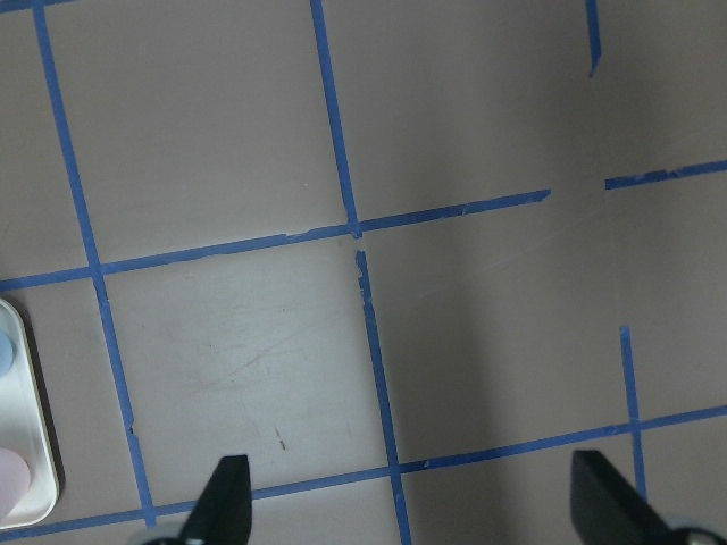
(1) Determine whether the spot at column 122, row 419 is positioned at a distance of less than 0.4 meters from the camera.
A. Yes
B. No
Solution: B
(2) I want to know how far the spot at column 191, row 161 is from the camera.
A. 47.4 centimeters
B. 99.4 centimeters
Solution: A
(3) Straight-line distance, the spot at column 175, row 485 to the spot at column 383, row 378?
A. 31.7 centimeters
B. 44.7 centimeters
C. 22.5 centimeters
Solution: C
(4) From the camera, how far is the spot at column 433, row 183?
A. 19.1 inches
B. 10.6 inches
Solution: A
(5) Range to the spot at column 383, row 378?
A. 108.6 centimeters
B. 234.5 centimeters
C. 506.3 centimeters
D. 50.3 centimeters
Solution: D
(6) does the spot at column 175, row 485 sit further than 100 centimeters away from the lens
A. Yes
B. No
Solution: B
